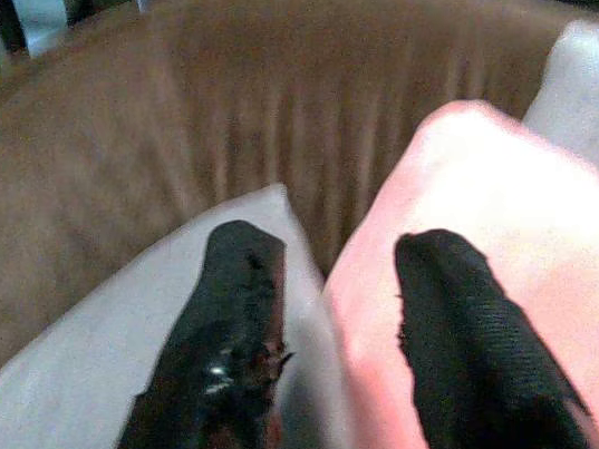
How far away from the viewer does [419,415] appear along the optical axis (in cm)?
7.7

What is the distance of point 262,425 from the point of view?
0.222 feet

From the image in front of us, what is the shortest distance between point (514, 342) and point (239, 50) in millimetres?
422

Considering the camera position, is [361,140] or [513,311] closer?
[513,311]

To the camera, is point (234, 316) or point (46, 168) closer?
point (234, 316)

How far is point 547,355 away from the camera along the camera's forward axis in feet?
0.211

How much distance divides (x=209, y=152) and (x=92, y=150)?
4.17 inches

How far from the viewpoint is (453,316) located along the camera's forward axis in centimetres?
7.1

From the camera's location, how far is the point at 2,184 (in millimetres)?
381

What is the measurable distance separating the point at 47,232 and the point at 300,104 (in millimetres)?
257

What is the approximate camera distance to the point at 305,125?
434mm

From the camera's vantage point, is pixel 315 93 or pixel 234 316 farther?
pixel 315 93

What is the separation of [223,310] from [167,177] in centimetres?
39.8

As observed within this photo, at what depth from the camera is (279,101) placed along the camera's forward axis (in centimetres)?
43.2

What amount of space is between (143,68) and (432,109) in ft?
0.907

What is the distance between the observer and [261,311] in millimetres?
70

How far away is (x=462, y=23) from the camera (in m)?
0.410

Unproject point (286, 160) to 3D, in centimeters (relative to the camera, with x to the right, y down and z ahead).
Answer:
(-1.3, -6.3, 44.3)

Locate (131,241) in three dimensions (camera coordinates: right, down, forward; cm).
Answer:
(-16.3, 1.6, 44.2)

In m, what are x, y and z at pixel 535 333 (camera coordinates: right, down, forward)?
(0.035, 0.016, 0.067)

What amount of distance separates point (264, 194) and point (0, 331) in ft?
0.832
